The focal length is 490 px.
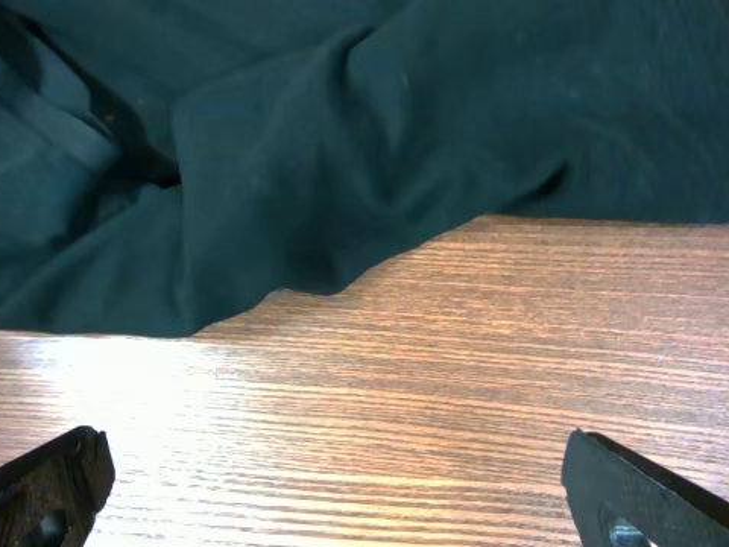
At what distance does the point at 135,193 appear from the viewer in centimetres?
22.4

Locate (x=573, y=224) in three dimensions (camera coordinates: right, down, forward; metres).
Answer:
(0.086, -0.021, 0.208)

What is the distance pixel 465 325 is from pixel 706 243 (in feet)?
0.33

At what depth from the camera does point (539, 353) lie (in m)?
0.20

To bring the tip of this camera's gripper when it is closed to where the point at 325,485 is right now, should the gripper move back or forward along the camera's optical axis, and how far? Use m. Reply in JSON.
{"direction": "forward", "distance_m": 0.107}

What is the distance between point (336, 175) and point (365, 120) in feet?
0.09

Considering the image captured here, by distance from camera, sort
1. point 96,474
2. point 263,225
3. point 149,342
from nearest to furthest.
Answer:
point 96,474 < point 263,225 < point 149,342

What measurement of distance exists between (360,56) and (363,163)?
1.89 inches

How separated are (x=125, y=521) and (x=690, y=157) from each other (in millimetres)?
283

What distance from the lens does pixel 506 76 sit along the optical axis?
0.703ft

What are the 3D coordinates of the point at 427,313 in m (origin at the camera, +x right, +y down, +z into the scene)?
(0.026, 0.017, 0.208)

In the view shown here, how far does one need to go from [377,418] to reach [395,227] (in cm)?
8.0

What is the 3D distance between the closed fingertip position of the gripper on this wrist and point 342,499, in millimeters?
120

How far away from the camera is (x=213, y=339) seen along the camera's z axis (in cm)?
21.5

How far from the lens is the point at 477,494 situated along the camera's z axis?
0.644 feet

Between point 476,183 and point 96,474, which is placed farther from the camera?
point 476,183

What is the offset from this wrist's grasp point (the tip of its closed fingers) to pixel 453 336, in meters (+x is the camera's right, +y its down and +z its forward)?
(0.042, -0.009, 0.111)

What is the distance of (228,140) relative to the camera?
0.680 ft

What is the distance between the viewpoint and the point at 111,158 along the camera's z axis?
21.8cm

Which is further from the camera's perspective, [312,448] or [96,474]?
[312,448]

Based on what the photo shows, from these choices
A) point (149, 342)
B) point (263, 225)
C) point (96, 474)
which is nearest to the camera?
point (96, 474)

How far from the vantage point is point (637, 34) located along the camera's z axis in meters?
0.22

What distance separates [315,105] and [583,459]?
0.529 ft

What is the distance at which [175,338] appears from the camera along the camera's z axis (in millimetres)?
216

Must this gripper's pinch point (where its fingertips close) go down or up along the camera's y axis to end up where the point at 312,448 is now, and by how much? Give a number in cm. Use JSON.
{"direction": "down", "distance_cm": 3.8}

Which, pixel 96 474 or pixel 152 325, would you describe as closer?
pixel 96 474

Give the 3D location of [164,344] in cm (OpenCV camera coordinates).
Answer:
(-9.0, 3.2, 21.6)
